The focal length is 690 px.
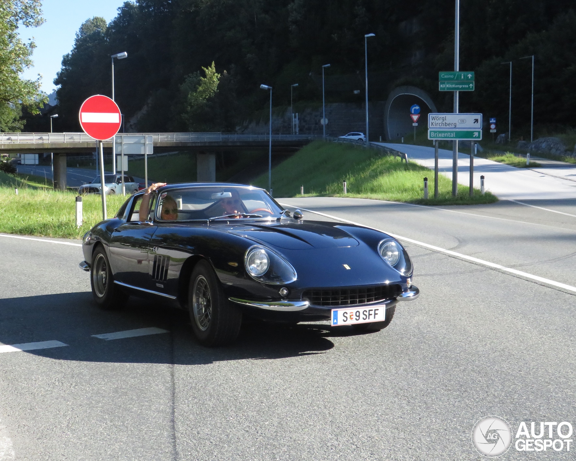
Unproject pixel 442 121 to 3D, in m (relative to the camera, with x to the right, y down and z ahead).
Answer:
(5.57, -3.92, 24.67)

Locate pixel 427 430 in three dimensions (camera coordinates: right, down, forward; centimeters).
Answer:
(75, 108, 370)

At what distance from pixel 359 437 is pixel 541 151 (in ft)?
175

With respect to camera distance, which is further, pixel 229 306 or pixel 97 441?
pixel 229 306

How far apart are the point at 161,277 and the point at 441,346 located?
8.08 feet

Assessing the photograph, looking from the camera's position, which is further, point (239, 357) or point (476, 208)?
point (476, 208)

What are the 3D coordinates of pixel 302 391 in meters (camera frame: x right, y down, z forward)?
(0.09, 1.03, 4.41)

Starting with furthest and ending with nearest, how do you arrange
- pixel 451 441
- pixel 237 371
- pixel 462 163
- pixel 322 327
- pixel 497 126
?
pixel 497 126, pixel 462 163, pixel 322 327, pixel 237 371, pixel 451 441

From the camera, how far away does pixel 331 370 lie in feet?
16.0

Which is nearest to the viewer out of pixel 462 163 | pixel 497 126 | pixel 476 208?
pixel 476 208

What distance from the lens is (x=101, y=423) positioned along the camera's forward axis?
3881mm

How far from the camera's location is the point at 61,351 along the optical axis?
5.48 m

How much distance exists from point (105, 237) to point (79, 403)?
3257 millimetres

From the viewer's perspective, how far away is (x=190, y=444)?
356 cm

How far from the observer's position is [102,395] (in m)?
4.38

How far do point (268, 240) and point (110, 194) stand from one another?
27.8 meters

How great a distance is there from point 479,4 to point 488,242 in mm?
66324

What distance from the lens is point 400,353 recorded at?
5.31 meters

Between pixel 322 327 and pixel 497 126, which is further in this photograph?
pixel 497 126

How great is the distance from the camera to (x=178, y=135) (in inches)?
2894

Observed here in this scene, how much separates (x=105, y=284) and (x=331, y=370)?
326 centimetres

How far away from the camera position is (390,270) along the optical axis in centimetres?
554

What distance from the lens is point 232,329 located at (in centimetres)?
534
